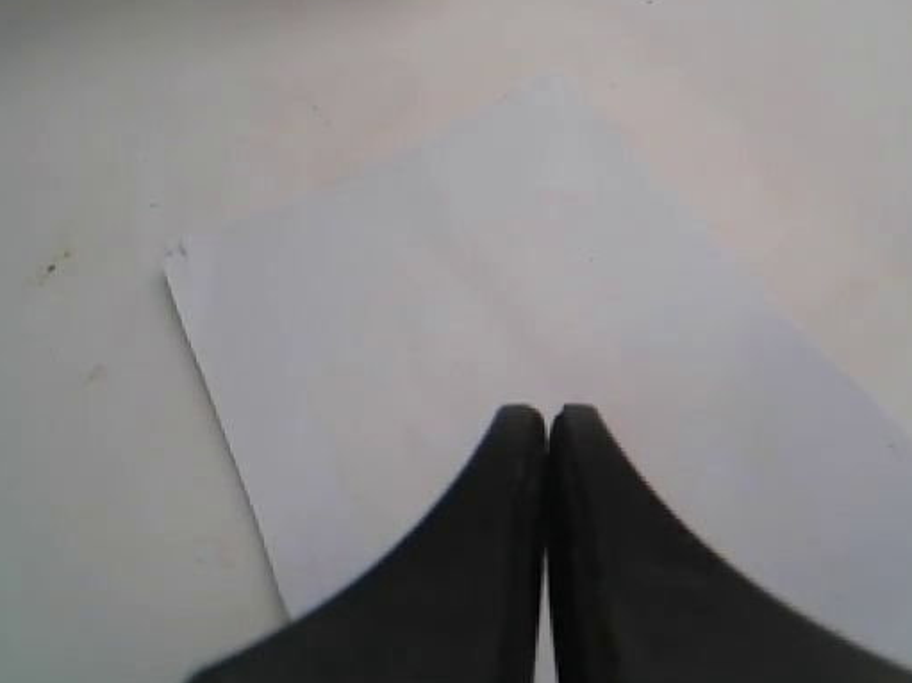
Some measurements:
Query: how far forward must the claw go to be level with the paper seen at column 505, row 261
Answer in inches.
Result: 10.7 inches
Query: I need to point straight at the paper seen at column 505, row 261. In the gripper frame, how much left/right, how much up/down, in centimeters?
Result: left: 1.1 centimeters; down: 6.1 centimeters
